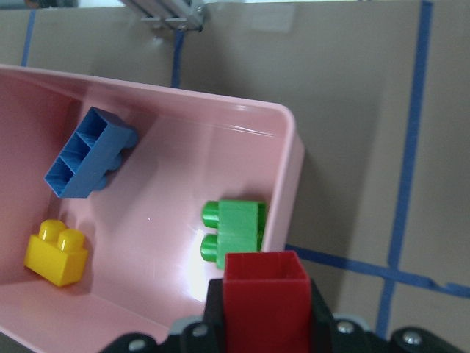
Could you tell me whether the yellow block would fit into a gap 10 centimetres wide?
yep

